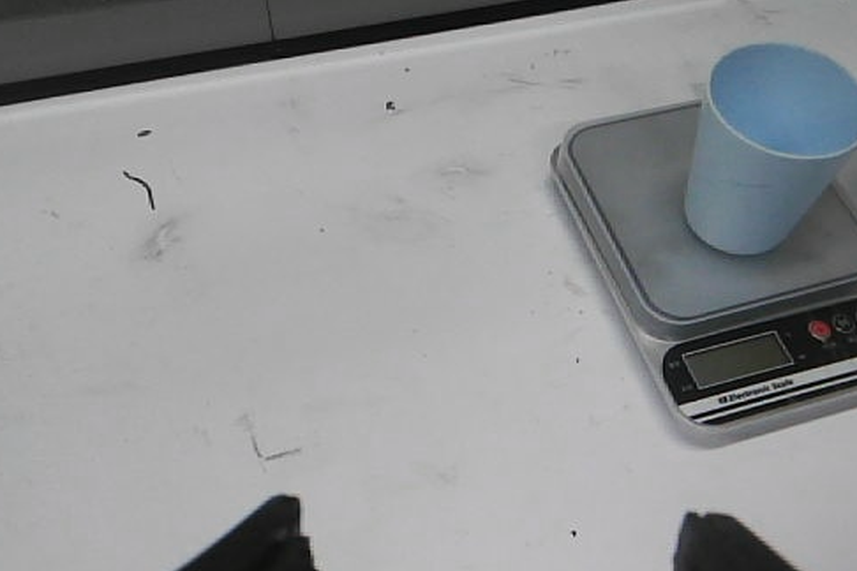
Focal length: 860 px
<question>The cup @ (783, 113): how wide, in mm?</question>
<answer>70</answer>
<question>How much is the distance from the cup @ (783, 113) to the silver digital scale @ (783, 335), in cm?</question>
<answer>11</answer>
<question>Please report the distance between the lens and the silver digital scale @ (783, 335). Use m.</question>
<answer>0.45</answer>
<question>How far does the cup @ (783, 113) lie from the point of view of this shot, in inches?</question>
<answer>17</answer>
